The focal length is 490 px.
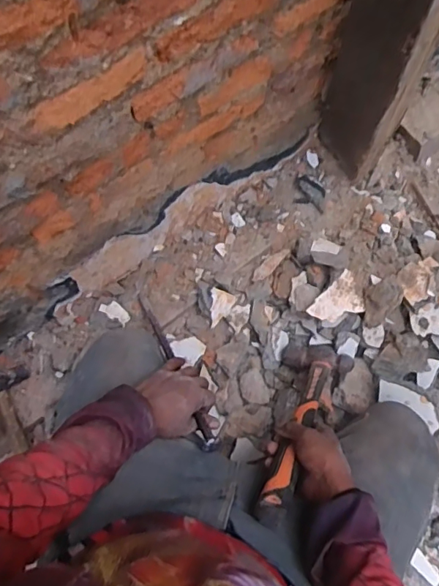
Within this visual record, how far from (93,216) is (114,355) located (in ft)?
0.679

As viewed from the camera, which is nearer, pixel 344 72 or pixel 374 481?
pixel 374 481

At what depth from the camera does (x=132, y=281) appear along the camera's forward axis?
858 mm

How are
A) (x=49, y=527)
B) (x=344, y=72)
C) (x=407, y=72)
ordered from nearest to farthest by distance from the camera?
1. (x=49, y=527)
2. (x=407, y=72)
3. (x=344, y=72)

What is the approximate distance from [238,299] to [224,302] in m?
0.032

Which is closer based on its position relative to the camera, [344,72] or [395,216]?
[344,72]

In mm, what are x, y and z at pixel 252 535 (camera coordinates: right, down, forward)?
(36, 270, 536)

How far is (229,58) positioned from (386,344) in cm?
50.7

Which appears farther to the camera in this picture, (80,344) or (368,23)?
(80,344)

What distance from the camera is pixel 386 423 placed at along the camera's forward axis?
0.671 metres

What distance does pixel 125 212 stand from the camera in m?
0.765

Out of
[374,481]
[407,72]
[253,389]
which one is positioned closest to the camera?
[374,481]

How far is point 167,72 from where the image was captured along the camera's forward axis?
611mm

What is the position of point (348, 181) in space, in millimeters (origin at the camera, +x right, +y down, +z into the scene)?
(246, -211, 924)

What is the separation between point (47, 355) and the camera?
2.693ft

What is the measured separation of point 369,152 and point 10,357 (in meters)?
0.712

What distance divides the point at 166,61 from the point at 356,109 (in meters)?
0.332

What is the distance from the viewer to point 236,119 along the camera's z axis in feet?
2.530

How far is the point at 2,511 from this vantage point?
0.429 m

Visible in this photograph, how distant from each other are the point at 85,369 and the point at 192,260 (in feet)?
0.922

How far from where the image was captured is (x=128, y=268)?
34.31 inches

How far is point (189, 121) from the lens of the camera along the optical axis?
70.5 centimetres

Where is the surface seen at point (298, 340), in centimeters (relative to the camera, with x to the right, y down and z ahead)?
(14.4, 8.7, 88.7)
